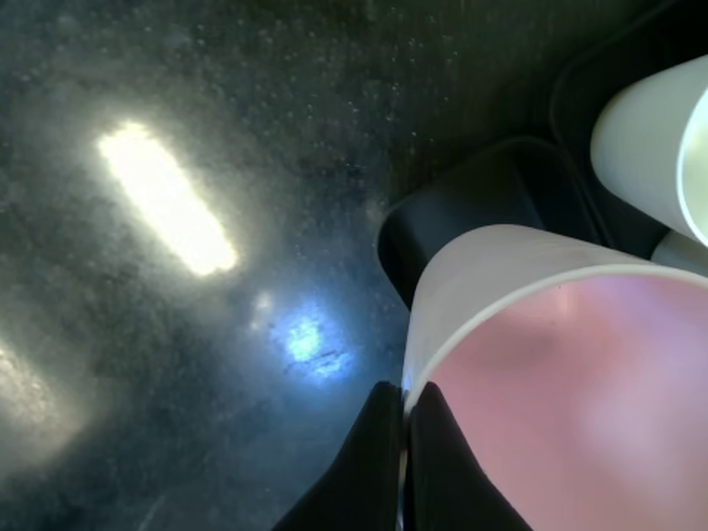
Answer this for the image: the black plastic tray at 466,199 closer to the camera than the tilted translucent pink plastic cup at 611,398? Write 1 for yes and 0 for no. 0
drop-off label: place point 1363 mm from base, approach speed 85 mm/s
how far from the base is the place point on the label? 1363 mm
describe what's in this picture A black gripper is at the rim of a cup with a pink inside, with another pale cup and black trays nearby on a dark, shiny surface.
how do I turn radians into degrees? Multiply the radians by 180 and divide by pi.
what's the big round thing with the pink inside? a cup
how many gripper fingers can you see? two
